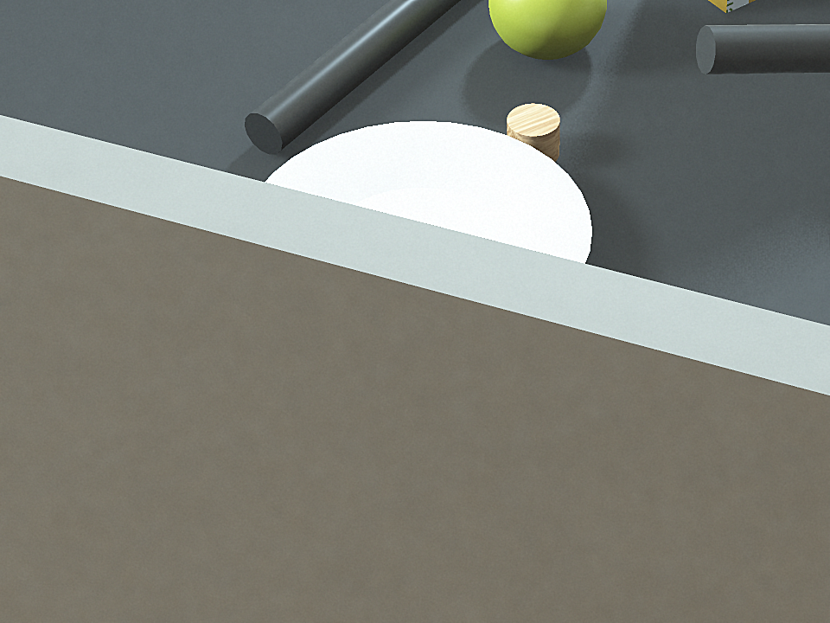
How far from the camera would you say the cylinder at pixel x=536, y=128 is?

1066 millimeters.

What depth would a depth sensor at the camera report for pixel x=409, y=16?

1141 millimeters.

Please report the distance between the lens and pixel x=776, y=75.

1127 millimeters.

What is the distance between the camera and pixel x=579, y=221?

1019 millimeters.

Find the depth of pixel x=704, y=17.

1168 millimeters.

Quick sanity check: pixel x=424, y=28 more than 800 millimeters out from the camera?

Yes.

Could you estimate how far pixel x=514, y=228 is from the camera?

1035 millimeters.

